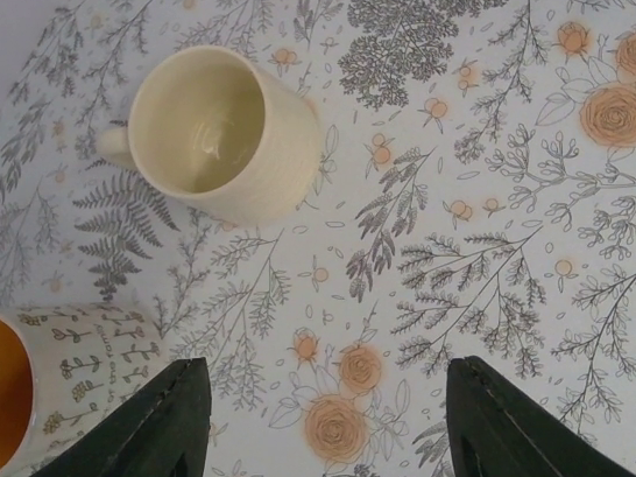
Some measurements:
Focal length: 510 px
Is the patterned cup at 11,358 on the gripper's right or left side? left
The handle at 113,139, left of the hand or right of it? left
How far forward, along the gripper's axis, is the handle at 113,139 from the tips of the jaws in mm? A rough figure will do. 225 millimetres
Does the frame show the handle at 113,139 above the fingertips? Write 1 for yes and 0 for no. 1
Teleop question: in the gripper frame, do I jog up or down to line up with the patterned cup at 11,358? down
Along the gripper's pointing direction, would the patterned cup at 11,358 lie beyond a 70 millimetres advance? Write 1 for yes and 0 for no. 1
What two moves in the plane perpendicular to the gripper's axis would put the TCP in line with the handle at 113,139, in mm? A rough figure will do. left by 130 millimetres, down by 24 millimetres
